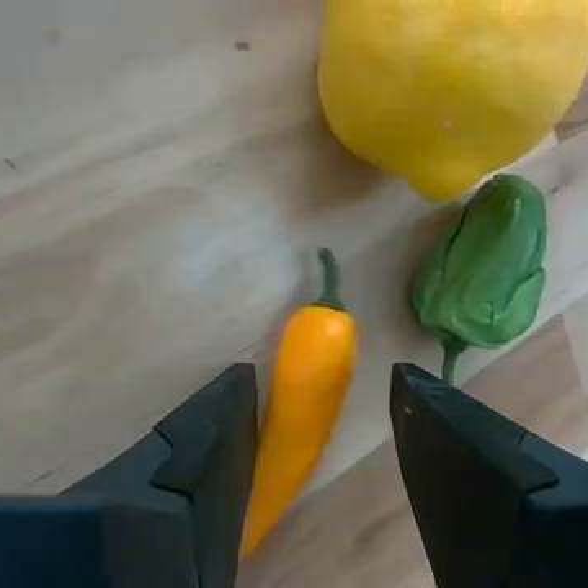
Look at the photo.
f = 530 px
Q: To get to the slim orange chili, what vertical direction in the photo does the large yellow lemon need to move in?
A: down
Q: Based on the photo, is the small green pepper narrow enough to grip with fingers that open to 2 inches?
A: yes
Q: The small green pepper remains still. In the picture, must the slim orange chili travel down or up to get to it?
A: up
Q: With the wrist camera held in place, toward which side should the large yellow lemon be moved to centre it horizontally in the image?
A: left
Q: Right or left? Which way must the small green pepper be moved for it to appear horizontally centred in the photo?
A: left
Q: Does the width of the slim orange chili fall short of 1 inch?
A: yes
